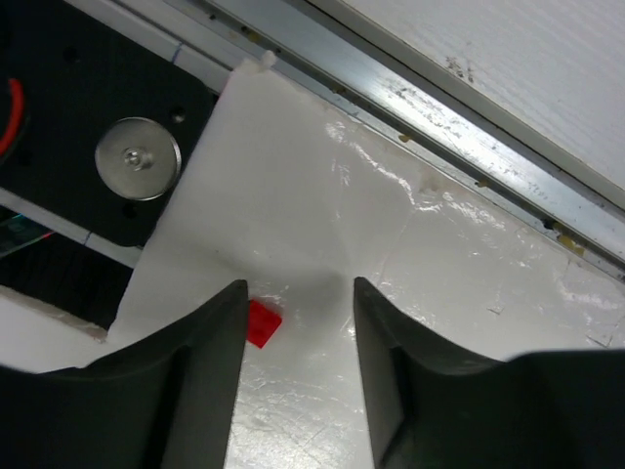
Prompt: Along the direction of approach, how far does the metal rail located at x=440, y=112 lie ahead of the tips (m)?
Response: The metal rail located at x=440, y=112 is 0.073 meters ahead.

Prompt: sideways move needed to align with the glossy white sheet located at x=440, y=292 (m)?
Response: I'd say 0.061 meters to the right.

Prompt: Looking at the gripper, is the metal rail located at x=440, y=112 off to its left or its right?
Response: Right, as far as I can tell.

